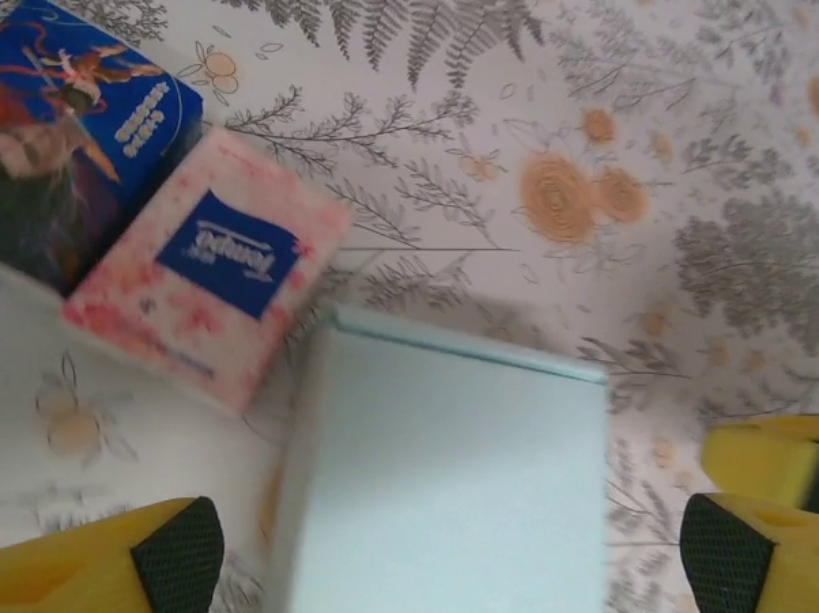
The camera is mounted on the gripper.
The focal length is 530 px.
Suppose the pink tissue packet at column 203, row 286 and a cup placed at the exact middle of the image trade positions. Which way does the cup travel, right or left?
left

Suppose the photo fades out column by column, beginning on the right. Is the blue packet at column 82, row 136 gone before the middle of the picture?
no

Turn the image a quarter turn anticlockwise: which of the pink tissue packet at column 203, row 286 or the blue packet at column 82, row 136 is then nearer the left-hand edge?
the blue packet

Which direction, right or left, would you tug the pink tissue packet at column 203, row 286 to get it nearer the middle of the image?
right

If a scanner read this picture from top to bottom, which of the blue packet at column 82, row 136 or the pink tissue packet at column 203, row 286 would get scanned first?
the blue packet

